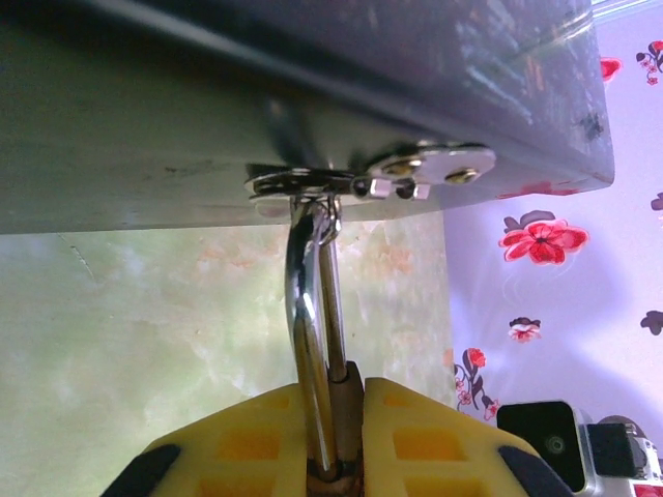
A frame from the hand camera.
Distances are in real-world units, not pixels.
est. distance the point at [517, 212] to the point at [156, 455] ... 672 mm
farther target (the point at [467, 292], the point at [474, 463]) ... The point at [467, 292]
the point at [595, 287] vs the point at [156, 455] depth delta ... 516 mm
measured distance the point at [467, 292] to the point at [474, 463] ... 624 mm
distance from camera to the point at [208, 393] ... 153 mm
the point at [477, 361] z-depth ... 623 mm
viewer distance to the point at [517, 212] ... 645 mm
